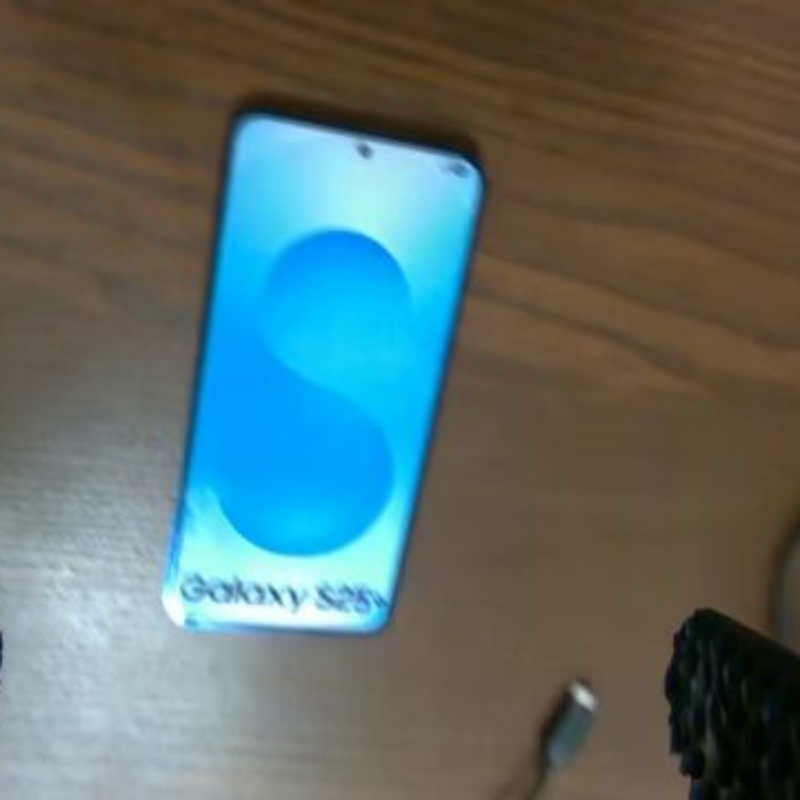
Can you estimate how wide the slim blue-screened phone actually is? Answer in a sentence. The true width of the slim blue-screened phone is 7.2 centimeters.
What is the length of the slim blue-screened phone at its widest or tallest, whichever is longer? Answer in a sentence. The longest measurement of the slim blue-screened phone is around 15.6 centimeters.
How far is the slim blue-screened phone from where the picture was taken? Answer in a sentence. Relative to the camera, the slim blue-screened phone sits at a depth of 20.4 centimeters.
